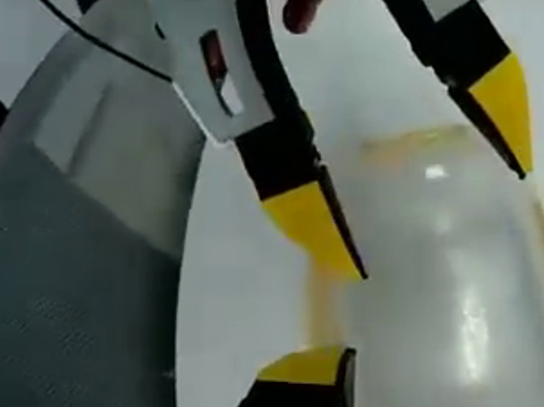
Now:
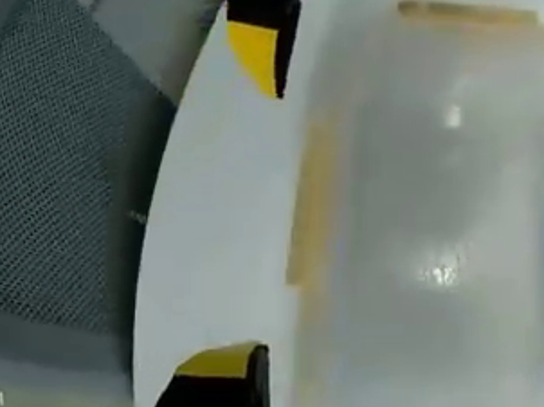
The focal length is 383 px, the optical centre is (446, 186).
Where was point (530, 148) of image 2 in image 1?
[492, 238]
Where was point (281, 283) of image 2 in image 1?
hidden
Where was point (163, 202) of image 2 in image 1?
[184, 348]
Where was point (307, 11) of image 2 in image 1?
hidden
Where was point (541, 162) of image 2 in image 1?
[505, 248]
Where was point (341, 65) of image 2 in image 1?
hidden
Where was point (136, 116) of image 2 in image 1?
[142, 273]
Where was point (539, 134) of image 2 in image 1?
[497, 223]
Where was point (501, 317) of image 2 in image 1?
[502, 389]
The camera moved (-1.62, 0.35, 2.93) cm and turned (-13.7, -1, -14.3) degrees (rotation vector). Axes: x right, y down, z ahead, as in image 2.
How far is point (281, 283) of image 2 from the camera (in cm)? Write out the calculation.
Match in image 1: hidden, so can't triangulate
Depth by eye: about 18.6 cm
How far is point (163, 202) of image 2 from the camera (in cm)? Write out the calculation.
Match in image 1: (184, 348)
Lens distortion: too large to triangulate
Depth by eye: about 19.5 cm
